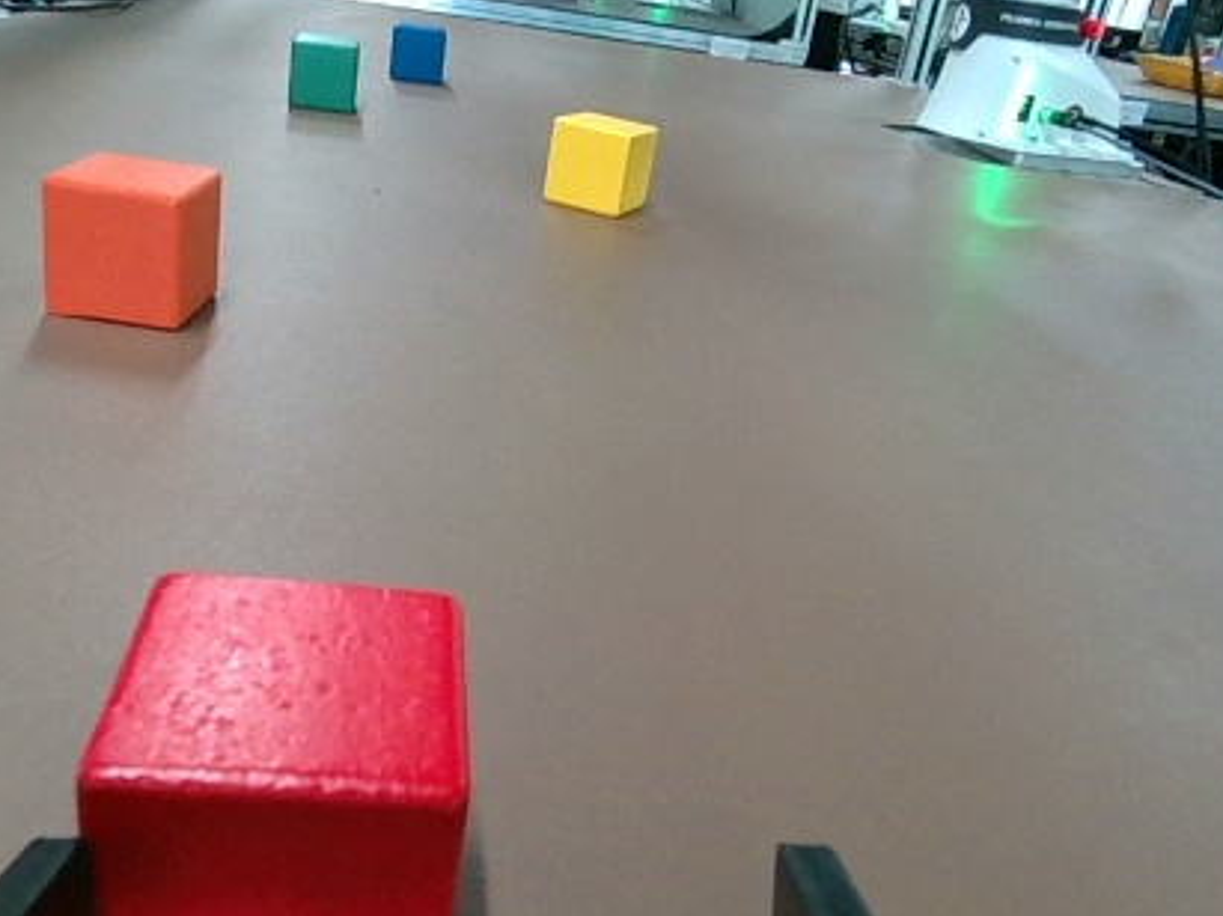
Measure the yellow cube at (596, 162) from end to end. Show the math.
Physical span ≈ 6.2 cm
Edges: (549, 154), (651, 173)
Apparent span = sqrt((651 - 549)^2 + (173 - 154)^2) = 104 px
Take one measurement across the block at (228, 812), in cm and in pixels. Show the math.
Physical span ≈ 4.8 cm
Edges: (77, 808), (464, 819)
Apparent span = sqrt((464 - 77)^2 + (819 - 808)^2) = 387 px
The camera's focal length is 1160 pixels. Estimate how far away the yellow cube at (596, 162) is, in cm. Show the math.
Distance = focal length * physical span / apparent span = 1160 * 6.2 / 104 = 69.2 cm
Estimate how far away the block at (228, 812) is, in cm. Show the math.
Distance = focal length * physical span / apparent span = 1160 * 4.8 / 387 = 14.4 cm
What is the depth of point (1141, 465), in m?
0.430
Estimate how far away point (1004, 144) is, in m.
1.149
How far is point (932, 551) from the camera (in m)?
0.338
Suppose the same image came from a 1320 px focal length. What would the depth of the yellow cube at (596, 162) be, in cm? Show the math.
Distance = focal length * physical span / apparent span = 1320 * 6.2 / 104 = 78.7 cm
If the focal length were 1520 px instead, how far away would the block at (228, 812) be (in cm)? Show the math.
Distance = focal length * physical span / apparent span = 1520 * 4.8 / 387 = 18.9 cm
